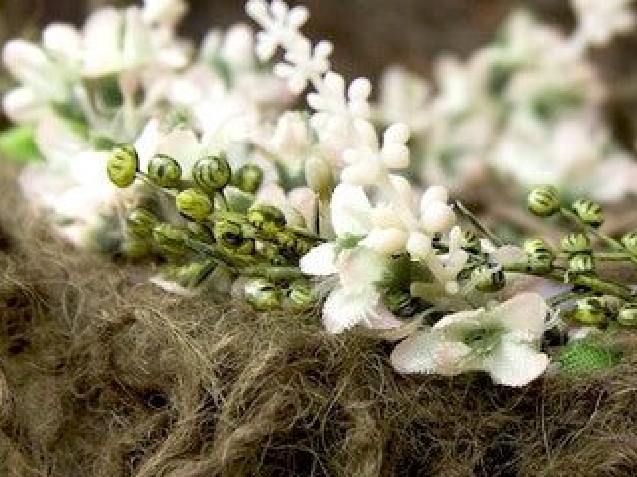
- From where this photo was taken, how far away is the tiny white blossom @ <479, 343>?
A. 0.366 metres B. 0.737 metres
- A. 0.366 metres
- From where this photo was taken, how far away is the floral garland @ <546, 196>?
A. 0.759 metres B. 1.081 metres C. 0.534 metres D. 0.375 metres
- D. 0.375 metres
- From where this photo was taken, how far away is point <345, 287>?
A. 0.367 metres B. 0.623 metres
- A. 0.367 metres
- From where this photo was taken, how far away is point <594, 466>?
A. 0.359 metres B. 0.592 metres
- A. 0.359 metres
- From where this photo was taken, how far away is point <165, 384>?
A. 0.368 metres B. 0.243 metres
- A. 0.368 metres
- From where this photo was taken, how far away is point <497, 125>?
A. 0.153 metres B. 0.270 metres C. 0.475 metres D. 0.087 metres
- C. 0.475 metres
